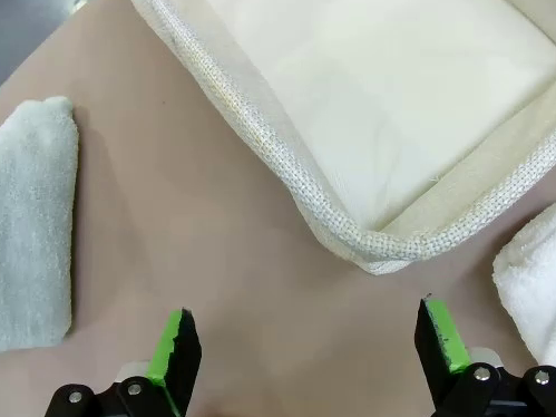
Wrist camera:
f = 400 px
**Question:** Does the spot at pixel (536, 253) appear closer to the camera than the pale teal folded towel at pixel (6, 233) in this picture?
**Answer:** yes

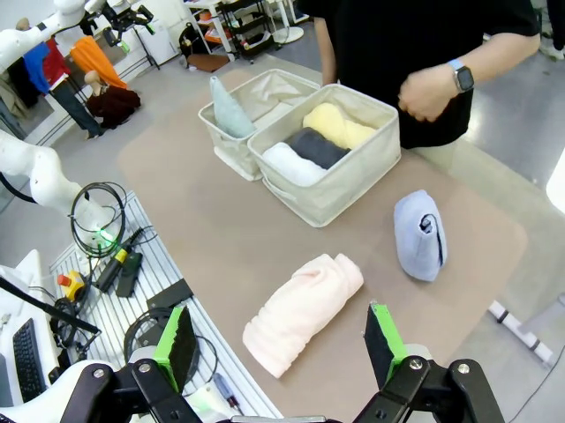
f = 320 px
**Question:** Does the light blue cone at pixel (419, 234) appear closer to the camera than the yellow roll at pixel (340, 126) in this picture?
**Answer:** yes

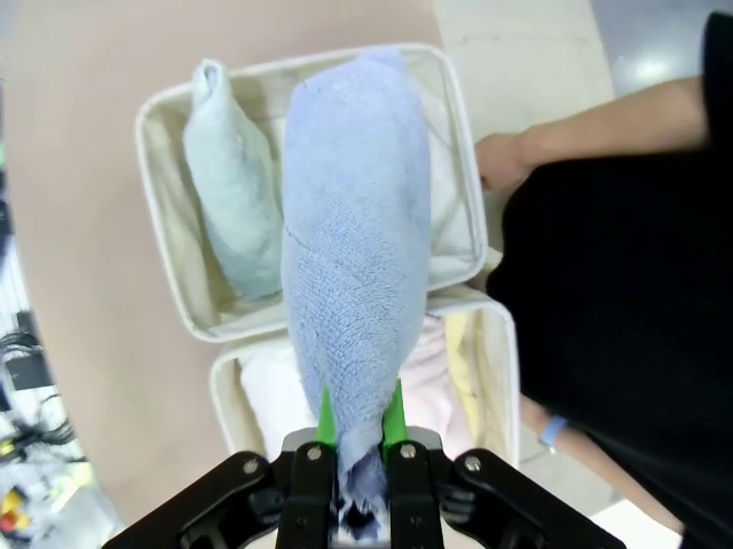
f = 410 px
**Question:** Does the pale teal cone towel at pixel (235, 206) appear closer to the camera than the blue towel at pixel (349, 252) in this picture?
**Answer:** no

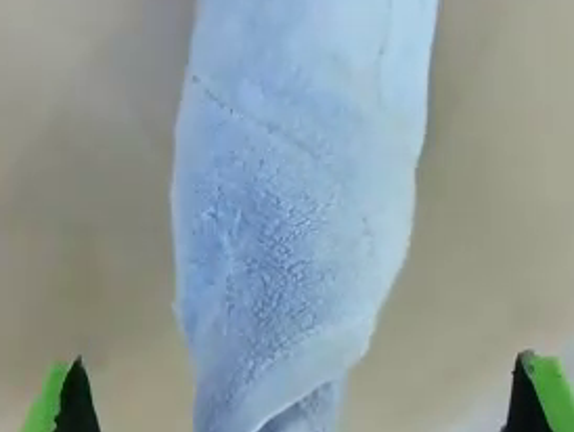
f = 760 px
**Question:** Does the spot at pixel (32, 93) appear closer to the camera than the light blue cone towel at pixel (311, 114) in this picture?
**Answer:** no

